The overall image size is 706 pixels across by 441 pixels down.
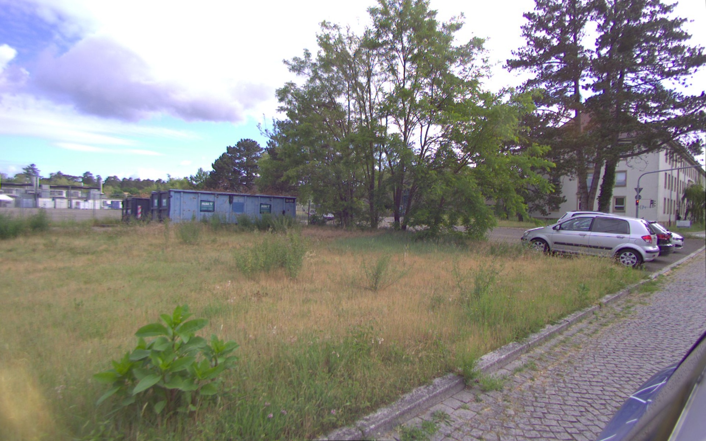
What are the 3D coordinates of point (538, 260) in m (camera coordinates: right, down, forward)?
(5.43, 1.22, 10.42)

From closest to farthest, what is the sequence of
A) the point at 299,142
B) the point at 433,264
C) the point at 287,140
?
the point at 433,264 → the point at 299,142 → the point at 287,140

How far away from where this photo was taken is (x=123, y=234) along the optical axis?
12.7 m

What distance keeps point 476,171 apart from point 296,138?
292 inches

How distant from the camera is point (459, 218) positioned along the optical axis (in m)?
13.3

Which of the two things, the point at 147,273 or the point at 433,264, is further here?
the point at 433,264

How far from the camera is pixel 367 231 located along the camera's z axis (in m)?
14.4

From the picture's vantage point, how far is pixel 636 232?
34.5ft

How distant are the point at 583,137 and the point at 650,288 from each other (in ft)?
67.5

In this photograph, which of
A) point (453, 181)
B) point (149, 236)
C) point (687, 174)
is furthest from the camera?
point (687, 174)

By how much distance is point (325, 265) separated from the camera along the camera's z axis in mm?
8830

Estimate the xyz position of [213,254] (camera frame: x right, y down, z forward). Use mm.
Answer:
(-3672, 1008, 9914)

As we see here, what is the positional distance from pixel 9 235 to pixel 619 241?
58.8 ft

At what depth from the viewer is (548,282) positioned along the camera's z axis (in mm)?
7254

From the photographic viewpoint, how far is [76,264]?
27.5ft

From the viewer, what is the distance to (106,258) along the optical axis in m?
8.74

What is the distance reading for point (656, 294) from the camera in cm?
729

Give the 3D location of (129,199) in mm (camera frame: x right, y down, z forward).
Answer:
(-12437, -903, 20759)

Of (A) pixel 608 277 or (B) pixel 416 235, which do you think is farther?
(B) pixel 416 235

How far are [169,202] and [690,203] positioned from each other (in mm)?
86240

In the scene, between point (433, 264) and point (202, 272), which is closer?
point (202, 272)

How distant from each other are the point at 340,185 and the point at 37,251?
1304 centimetres

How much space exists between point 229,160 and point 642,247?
247 feet
